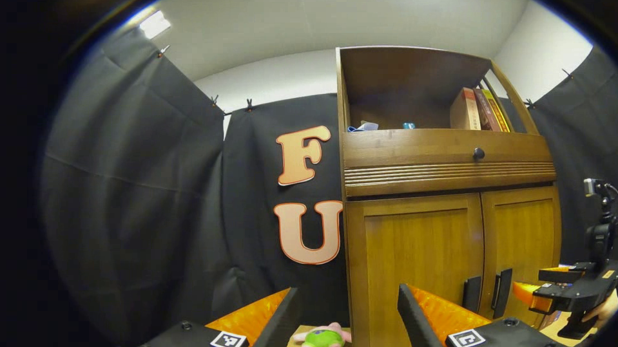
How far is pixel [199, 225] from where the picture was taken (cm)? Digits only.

74

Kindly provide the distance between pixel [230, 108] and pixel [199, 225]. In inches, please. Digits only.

36

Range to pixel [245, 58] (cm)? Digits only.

219

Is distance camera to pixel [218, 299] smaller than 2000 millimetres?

Yes

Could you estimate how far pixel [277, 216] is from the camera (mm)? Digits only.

927

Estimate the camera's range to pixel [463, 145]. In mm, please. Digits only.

343

